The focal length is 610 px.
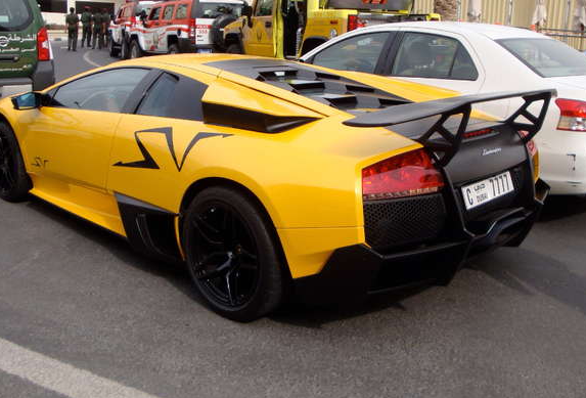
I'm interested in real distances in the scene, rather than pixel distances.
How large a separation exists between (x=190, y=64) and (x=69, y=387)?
2.11 meters

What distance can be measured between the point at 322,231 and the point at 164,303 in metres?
1.18

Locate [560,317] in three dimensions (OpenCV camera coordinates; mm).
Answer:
(1467, 649, 3299)

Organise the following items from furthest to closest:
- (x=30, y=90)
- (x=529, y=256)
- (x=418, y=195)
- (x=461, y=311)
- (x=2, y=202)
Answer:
(x=30, y=90) → (x=2, y=202) → (x=529, y=256) → (x=461, y=311) → (x=418, y=195)

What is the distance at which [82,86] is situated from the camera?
456 centimetres

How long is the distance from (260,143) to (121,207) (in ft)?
3.98

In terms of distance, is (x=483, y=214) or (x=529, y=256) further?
(x=529, y=256)

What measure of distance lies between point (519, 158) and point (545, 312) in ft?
2.87

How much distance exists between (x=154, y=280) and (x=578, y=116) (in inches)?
130

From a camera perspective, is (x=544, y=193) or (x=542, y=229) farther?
(x=542, y=229)

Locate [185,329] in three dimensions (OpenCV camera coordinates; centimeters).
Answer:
(-55, 67, 314)

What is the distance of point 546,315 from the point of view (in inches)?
131

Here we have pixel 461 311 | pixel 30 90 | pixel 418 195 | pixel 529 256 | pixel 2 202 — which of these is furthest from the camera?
pixel 30 90

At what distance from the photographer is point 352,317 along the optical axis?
10.7 feet

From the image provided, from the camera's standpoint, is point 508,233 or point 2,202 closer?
point 508,233

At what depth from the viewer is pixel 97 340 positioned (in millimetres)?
3021

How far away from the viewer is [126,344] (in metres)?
2.99

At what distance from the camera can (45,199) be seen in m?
4.71

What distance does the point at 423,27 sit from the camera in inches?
235

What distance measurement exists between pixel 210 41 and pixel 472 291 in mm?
15082

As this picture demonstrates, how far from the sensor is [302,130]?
306 cm

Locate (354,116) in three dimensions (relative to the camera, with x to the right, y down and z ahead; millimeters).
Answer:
(322, -435, 3194)

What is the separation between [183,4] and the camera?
700 inches
